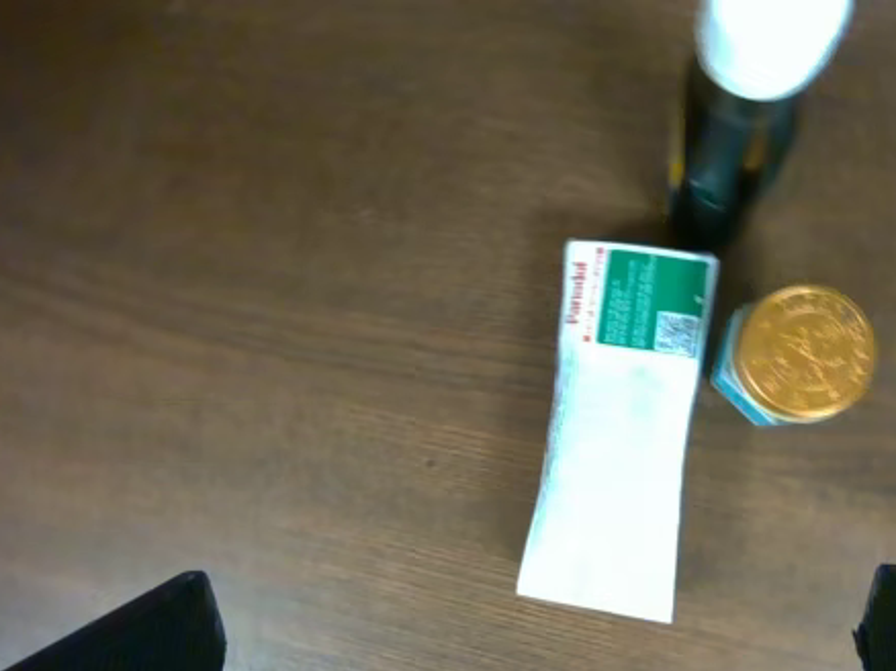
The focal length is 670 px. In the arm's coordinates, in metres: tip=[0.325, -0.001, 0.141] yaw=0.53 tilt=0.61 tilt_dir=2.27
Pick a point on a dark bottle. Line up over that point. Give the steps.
Dark bottle: pixel (766, 39)
Spot straight below the gripper: (588, 527)
Offset right in the picture ≈ 0.044 m
Offset up in the picture ≈ 0.112 m
Picture right, in the arm's axes = (cos(yaw), sin(yaw)) = (cos(0.53), sin(0.53)) = (0.863, 0.506)
Picture up, in the arm's axes = (-sin(yaw), cos(yaw)) = (-0.506, 0.863)
Move = offset right × picture right + offset up × picture up = 0.044 × (0.863, 0.506) + 0.112 × (-0.506, 0.863) = (-0.019, 0.119) m
Goal = tip + move = (0.325, -0.001) + (-0.019, 0.119) = (0.306, 0.118) m
Length of the move = √((-0.019)² + 0.119²) = 0.121 m
Already lined up (within 0.02 m)? 0.121 ≥ 0.02, so no
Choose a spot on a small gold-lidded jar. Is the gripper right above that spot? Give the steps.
Small gold-lidded jar: pixel (798, 350)
Spot straight below the gripper: (588, 527)
Offset right in the picture ≈ 0.062 m
Offset up in the picture ≈ 0.053 m
Picture right, in the arm's axes = (cos(yaw), sin(yaw)) = (cos(0.53), sin(0.53)) = (0.863, 0.506)
Picture up, in the arm's axes = (-sin(yaw), cos(yaw)) = (-0.506, 0.863)
Move = offset right × picture right + offset up × picture up = 0.062 × (0.863, 0.506) + 0.053 × (-0.506, 0.863) = (0.027, 0.077) m
Goal = tip + move = (0.325, -0.001) + (0.027, 0.077) = (0.352, 0.076) m
Length of the move = √(0.027² + 0.077²) = 0.082 m
Lined up (within 0.02 m)? 0.082 ≥ 0.02, so no
